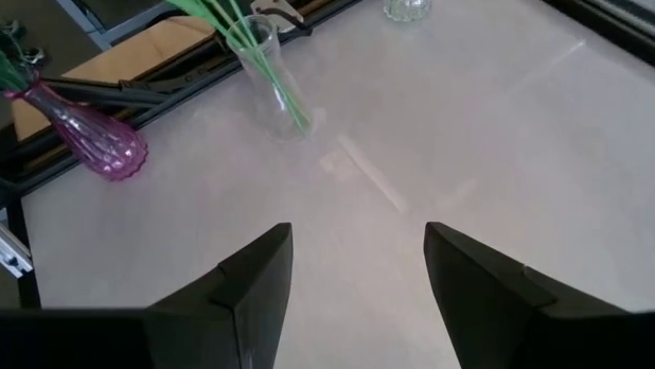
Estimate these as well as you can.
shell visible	no
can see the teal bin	no
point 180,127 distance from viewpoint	454 millimeters
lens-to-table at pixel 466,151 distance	379 millimeters
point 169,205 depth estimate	407 millimeters
